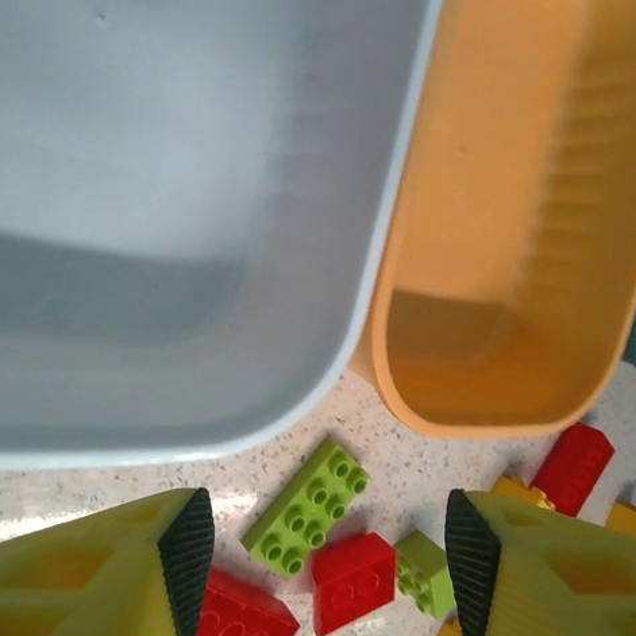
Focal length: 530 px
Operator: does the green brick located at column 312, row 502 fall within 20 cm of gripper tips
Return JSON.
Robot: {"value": true}
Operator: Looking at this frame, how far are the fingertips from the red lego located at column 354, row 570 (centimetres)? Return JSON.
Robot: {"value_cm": 18.3}
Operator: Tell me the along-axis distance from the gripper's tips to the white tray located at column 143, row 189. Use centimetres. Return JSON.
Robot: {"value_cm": 11.6}
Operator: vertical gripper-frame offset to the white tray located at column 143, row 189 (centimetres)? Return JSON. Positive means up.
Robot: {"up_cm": 3.1}
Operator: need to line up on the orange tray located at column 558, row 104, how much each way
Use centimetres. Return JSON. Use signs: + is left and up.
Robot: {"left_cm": -12.4, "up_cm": 5.0}
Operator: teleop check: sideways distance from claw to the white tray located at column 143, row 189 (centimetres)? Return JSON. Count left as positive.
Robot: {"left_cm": 6.6}
